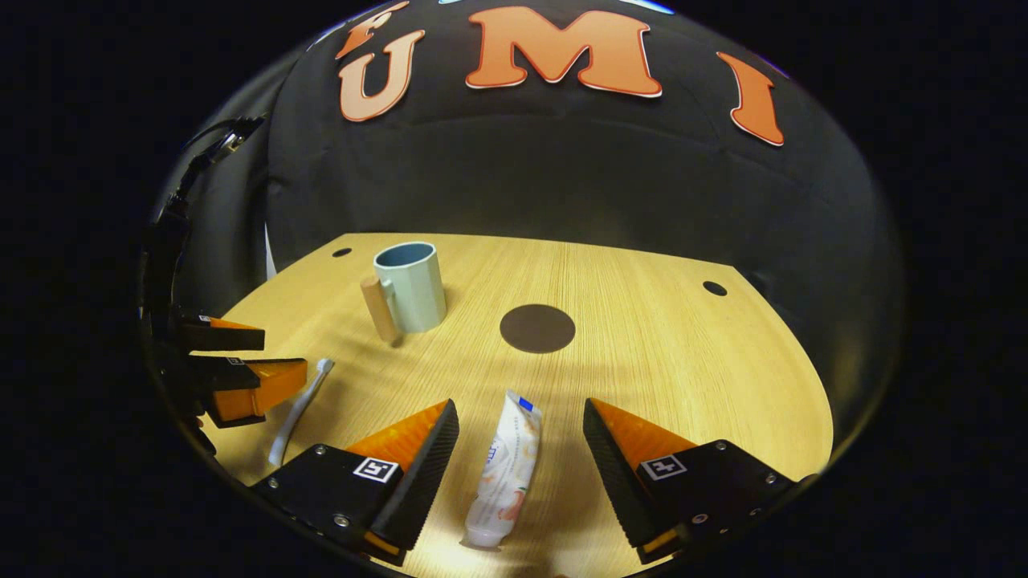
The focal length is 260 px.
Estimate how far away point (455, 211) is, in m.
0.541
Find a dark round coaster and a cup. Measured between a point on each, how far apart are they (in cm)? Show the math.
Dark round coaster: pixel (536, 326), depth: about 30.3 cm
Cup: pixel (405, 298), depth: about 26.3 cm
Gap in the image plane: about 15.1 cm
Depth gap = 30.3 - 26.3 = 4.0 cm
Straight-line distance = sqrt(gap in the image plane^2 + depth gap^2) = sqrt(15.1^2 + 4.0^2) = 15.6 cm
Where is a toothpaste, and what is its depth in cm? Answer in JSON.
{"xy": [508, 468], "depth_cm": 13.4}
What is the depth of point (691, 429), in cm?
16.5
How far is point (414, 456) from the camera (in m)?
0.080
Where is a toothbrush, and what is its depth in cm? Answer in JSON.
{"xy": [326, 364], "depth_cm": 22.8}
